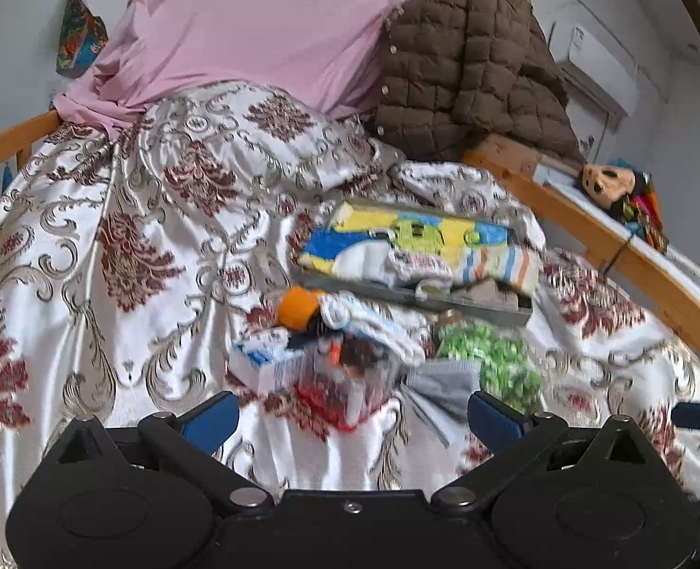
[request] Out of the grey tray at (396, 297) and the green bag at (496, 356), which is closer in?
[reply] the green bag
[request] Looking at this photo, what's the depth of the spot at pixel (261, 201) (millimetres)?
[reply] about 718 millimetres
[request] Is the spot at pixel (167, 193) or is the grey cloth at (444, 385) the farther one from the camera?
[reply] the spot at pixel (167, 193)
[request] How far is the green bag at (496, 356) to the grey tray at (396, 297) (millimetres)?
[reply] about 173 millimetres
